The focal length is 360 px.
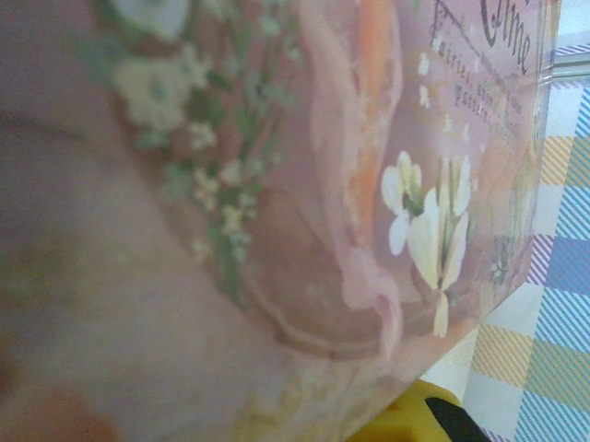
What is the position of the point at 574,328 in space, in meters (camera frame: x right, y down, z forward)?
(0.459, 0.171, 0.576)

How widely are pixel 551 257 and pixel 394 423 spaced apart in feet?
2.30

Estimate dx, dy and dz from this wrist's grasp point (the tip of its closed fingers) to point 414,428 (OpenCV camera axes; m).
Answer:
(0.018, -0.004, -0.038)

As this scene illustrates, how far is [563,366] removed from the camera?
57.7cm

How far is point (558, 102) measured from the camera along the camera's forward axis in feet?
2.11

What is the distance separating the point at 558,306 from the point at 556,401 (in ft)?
0.50

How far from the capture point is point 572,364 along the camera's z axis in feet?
1.87

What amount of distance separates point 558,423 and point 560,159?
43.5 centimetres

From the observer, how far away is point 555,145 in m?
0.64

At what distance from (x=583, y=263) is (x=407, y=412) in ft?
2.30

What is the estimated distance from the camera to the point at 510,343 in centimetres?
62.4

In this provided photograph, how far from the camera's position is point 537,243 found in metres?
0.63

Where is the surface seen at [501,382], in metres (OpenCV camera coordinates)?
(0.368, 0.278, 0.621)

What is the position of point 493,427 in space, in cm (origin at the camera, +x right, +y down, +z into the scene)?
(35.1, 35.4, 61.6)

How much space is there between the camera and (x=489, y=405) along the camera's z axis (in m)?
0.63

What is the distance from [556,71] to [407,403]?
0.79 m

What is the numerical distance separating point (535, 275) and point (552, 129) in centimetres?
26.4

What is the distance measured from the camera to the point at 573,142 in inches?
24.39

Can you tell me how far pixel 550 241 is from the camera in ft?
2.02
